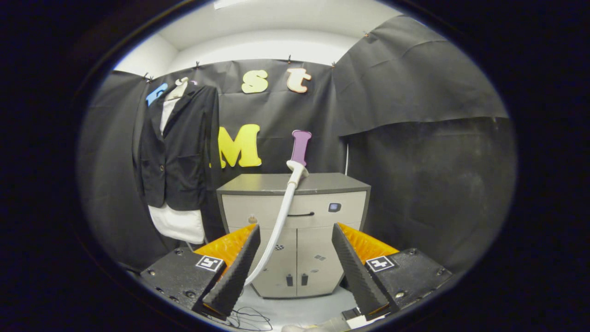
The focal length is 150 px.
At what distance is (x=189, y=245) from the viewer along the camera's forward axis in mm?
492

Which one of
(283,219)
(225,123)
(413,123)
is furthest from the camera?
(225,123)

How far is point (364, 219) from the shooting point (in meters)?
0.502

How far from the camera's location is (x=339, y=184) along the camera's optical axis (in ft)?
1.752

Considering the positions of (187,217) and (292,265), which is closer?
(187,217)

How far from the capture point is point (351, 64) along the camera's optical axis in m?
0.680

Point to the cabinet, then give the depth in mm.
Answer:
[320,182], 558 mm

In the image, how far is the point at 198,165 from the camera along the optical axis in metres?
0.470

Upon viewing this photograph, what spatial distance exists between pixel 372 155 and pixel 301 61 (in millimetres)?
992

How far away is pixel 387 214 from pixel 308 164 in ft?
2.073

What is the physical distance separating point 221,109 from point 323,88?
753 mm

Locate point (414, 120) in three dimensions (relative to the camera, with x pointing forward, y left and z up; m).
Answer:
(0.412, -0.444, 0.213)

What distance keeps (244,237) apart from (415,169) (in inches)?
24.94

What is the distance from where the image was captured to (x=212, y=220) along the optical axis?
1.756ft

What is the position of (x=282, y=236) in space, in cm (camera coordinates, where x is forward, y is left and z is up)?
(46.7, 5.8, -27.6)

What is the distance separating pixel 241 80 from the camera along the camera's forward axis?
85.0 cm

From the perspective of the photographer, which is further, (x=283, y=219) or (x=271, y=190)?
(x=271, y=190)

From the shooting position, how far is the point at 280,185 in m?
0.507
